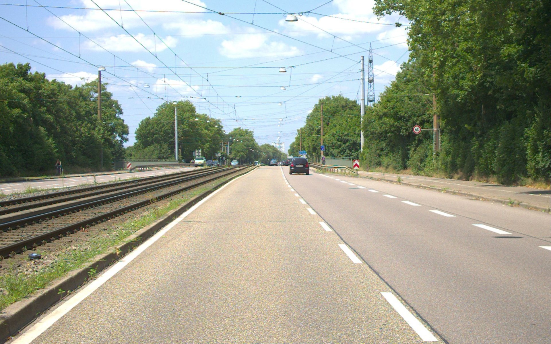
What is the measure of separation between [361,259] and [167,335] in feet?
21.3

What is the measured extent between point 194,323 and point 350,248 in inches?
293

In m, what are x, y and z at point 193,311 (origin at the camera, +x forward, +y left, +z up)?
(9.69, 0.79, -1.40)

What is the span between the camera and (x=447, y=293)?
11008 millimetres

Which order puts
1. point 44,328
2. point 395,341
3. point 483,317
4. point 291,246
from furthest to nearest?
point 291,246
point 483,317
point 44,328
point 395,341

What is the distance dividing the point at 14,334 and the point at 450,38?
48.0m

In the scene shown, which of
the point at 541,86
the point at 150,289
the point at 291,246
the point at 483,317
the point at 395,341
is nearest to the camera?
the point at 395,341

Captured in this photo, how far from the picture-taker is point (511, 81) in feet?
149

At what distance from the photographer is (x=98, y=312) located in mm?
9574

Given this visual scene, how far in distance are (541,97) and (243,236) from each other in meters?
29.9

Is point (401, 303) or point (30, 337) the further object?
point (401, 303)

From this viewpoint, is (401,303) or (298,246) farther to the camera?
(298,246)

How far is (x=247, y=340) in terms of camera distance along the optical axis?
26.9ft

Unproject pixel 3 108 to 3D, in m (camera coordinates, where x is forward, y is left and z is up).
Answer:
(74.80, 20.52, 4.52)

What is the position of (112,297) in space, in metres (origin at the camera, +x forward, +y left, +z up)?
(10.53, 1.73, -1.38)

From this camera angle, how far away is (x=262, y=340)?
323 inches

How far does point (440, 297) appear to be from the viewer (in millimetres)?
10695

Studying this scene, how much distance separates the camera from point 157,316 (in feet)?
30.6

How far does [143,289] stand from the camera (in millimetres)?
11135

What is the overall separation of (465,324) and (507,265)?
5.50 metres

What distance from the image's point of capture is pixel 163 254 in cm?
1527

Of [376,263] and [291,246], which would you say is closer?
[376,263]

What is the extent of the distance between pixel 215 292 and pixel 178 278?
1.33 meters
